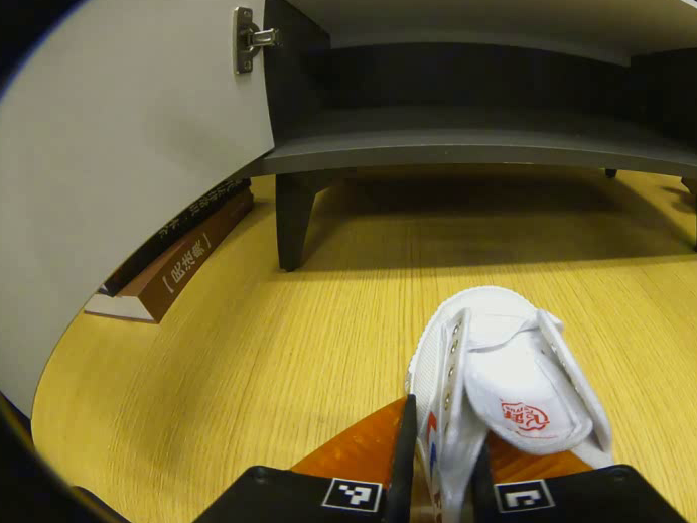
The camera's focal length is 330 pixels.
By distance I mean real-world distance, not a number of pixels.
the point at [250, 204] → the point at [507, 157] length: 37.8 cm
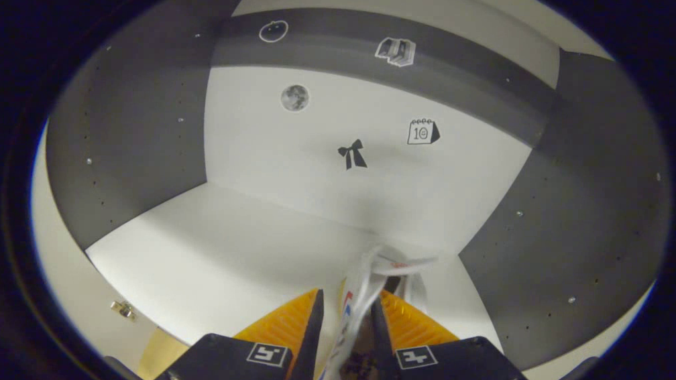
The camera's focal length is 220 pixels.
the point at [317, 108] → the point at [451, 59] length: 18.8 cm
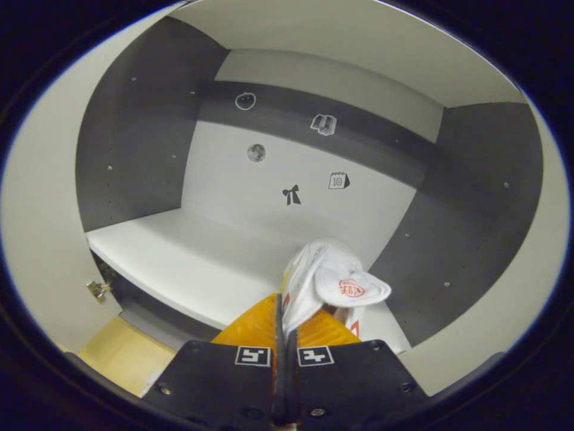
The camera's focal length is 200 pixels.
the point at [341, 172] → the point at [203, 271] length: 30.3 cm
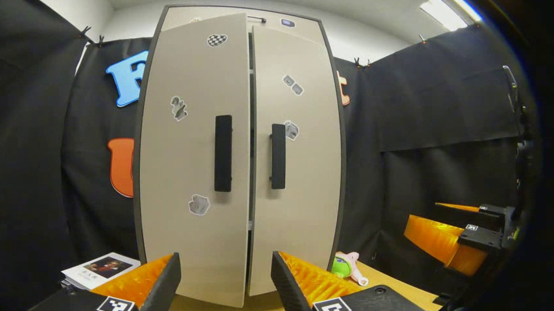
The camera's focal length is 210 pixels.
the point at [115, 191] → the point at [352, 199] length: 124.3 cm
